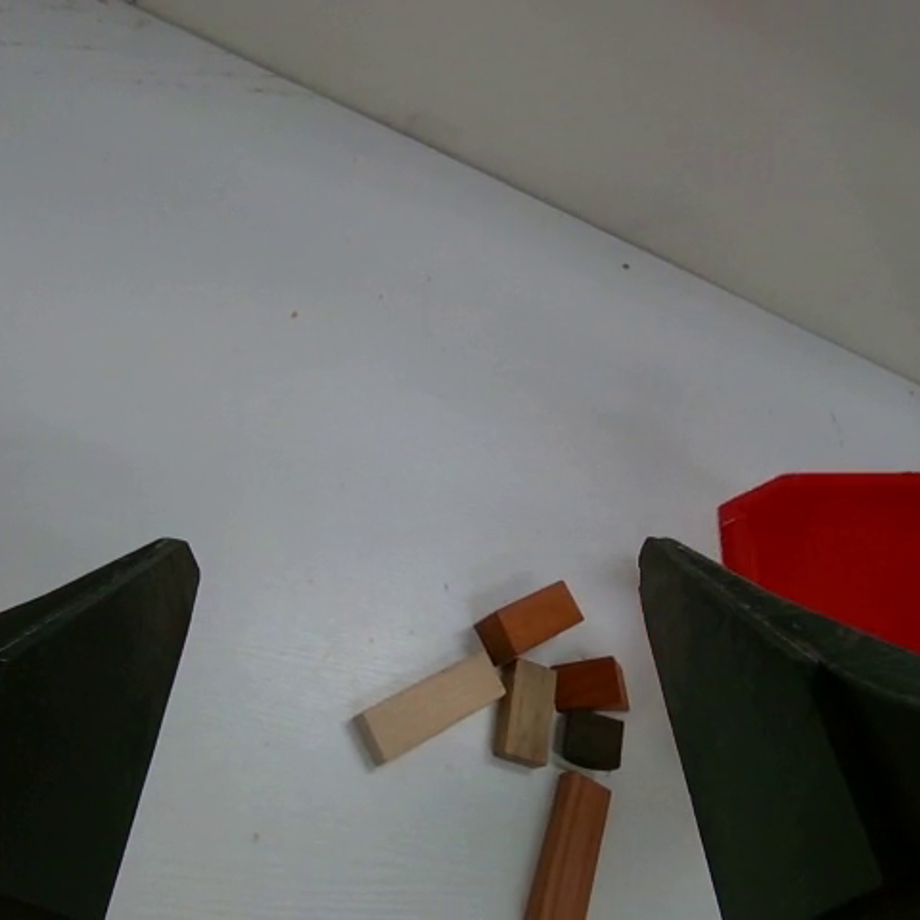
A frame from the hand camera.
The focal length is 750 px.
right or left: the orange-brown block seen at 528,621 position relative to gripper in the photo? Return JSON.
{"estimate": "right"}
Is the straight-line distance from the robot's fingertips to the small dark brown block seen at 593,738 at most 0.6 meters? Return JSON.
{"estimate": true}
With respect to the red plastic bin seen at 894,554, is the orange-brown block seen at 528,621 on the right or the left as seen in the photo? Return JSON.
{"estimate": "left"}
